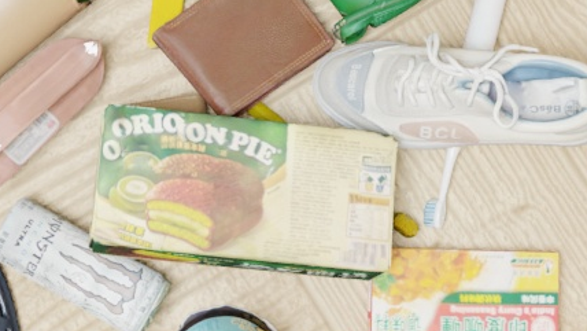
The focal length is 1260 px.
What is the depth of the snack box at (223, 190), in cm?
101.4
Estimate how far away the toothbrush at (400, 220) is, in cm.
106.8
